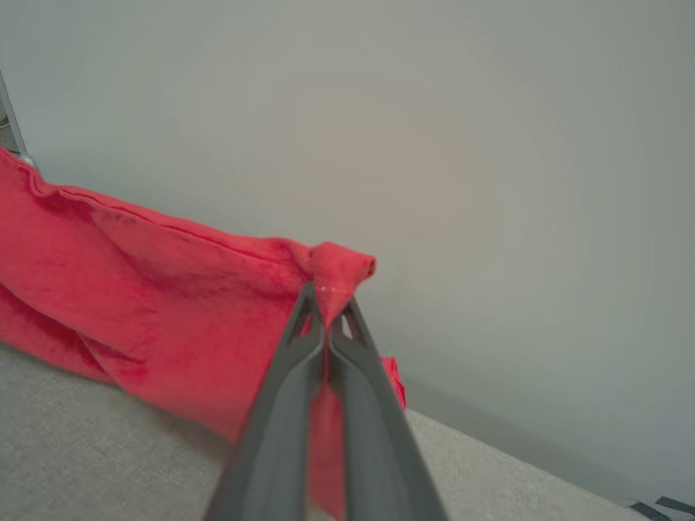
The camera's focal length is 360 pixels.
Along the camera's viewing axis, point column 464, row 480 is 25.0 cm out.
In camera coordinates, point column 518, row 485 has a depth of 26.2 cm.
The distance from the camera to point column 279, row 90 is 34.6 cm.
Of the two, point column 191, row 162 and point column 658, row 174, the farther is point column 191, row 162.
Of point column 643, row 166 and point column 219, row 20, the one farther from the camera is point column 219, row 20.
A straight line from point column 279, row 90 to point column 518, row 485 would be 38.9 cm long.
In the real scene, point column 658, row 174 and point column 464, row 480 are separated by 26.7 cm, point to point.
